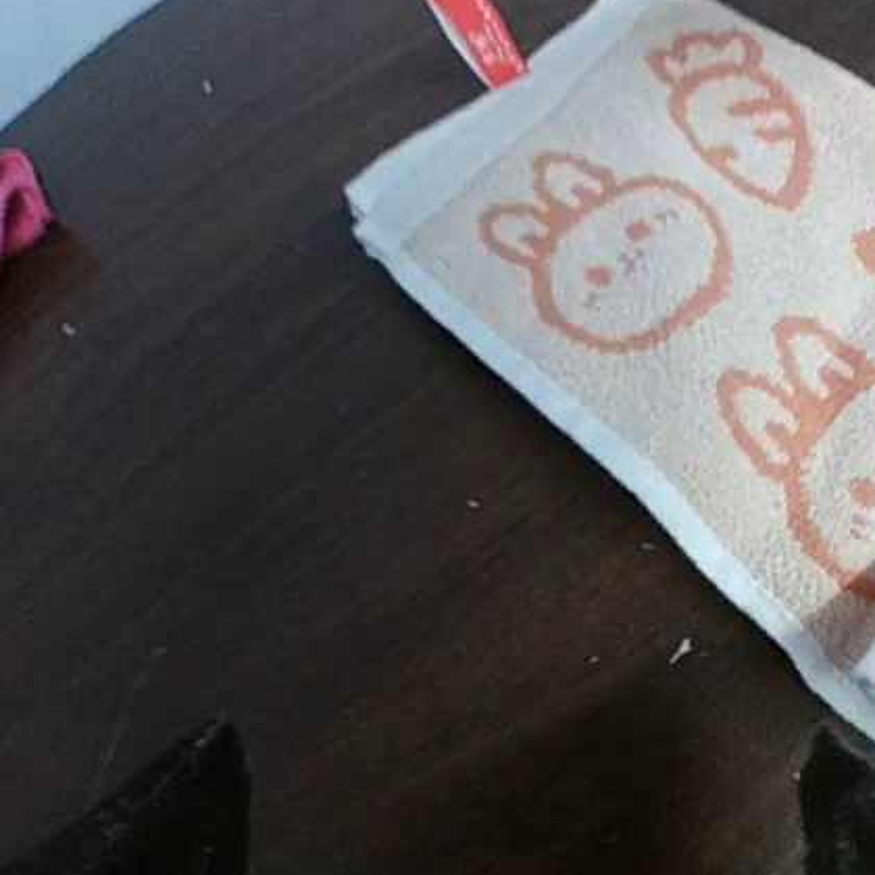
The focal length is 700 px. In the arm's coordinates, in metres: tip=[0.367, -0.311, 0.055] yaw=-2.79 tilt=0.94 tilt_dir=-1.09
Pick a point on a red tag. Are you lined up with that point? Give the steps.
Red tag: pixel (473, 26)
Where the gripper would land, going straight down: (561, 771)
Gap right in the picture ~ -0.014 m
Gap up in the picture ~ 0.192 m
Picture right, in the arm's axes = (cos(yaw), sin(yaw)) = (cos(-2.79), sin(-2.79)) = (-0.939, -0.344)
Picture up, in the arm's axes = (-sin(yaw), cos(yaw)) = (0.344, -0.939)
Move = gap right * picture right + gap up * picture up = -0.014 * (-0.939, -0.344) + 0.192 * (0.344, -0.939) = (0.079, -0.175) m
Goal = tip + move = (0.367, -0.311) + (0.079, -0.175) = (0.446, -0.486) m
Distance to move = sqrt(0.079**2 + (-0.175)**2) = 0.192 m
Lined up (within 0.02 m)? 0.192 >= 0.02, so no
